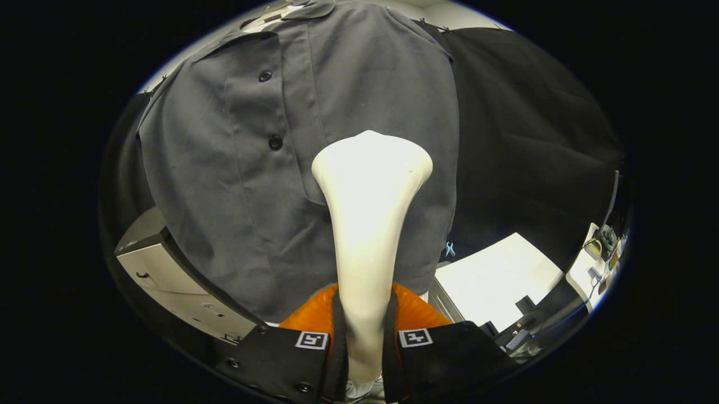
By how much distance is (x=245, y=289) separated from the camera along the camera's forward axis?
7.97 inches

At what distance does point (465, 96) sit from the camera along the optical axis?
2.436 ft

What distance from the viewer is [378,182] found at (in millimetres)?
124

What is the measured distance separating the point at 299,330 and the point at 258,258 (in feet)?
0.59

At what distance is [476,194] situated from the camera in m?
1.01

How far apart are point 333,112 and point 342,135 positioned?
0.03 metres

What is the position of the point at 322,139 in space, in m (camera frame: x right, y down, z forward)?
(-0.043, -0.082, 0.171)

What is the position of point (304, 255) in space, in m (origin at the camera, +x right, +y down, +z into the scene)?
(-0.076, 0.065, 0.216)

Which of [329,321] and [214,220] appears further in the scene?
[214,220]

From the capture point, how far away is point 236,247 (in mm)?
195

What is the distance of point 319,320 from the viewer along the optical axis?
8.1 centimetres

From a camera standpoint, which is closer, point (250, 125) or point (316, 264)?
point (250, 125)

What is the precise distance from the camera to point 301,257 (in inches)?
8.52

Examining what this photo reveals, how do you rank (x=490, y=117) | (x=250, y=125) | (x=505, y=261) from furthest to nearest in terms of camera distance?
(x=490, y=117)
(x=505, y=261)
(x=250, y=125)

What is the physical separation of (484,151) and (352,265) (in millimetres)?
1091

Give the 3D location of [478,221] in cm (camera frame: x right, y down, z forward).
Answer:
(76.7, 9.5, 106.5)

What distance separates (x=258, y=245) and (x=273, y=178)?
0.334ft

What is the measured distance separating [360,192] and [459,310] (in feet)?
1.93

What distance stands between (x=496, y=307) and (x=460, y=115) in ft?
3.63

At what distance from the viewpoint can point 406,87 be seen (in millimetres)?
156

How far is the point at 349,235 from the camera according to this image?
0.12 metres

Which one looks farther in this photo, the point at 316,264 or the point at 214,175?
the point at 316,264

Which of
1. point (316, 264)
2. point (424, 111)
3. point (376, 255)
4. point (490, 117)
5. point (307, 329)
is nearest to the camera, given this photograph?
point (307, 329)
